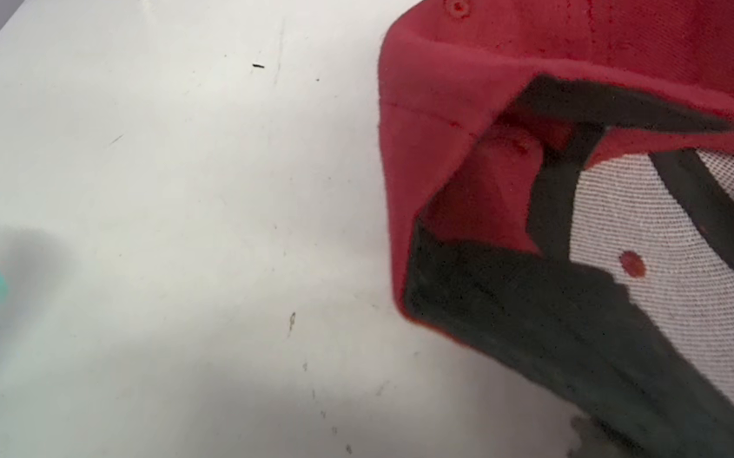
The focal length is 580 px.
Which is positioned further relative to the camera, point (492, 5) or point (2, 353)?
point (2, 353)

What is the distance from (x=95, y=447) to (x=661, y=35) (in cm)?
19.8

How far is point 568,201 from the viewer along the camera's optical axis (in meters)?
0.201

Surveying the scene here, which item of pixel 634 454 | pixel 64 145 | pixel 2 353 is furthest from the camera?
pixel 64 145

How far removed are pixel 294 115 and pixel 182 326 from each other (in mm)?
93

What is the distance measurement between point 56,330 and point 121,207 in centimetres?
4.8

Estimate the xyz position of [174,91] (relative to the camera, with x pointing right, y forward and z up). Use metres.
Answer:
(-0.089, 0.252, 0.059)

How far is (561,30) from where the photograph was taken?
0.172m

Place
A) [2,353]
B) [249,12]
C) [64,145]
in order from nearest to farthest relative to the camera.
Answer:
[2,353]
[64,145]
[249,12]

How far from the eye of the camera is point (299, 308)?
193 mm

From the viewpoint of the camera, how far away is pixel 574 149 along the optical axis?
0.203m

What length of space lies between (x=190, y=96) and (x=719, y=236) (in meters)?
0.199

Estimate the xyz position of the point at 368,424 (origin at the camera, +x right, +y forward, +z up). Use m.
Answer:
(-0.001, 0.174, -0.049)

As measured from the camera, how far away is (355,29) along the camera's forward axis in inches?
10.52

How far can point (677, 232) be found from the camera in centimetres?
19.7

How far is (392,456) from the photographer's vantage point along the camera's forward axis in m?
0.170

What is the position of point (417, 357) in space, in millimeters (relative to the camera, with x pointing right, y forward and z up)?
(13, 184, -34)

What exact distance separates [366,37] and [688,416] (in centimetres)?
20.7

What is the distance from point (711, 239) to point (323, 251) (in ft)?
0.385

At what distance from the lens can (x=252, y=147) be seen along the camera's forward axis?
23.1 cm

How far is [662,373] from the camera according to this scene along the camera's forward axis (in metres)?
0.095

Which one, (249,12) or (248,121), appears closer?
(248,121)

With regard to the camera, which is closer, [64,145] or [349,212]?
[349,212]
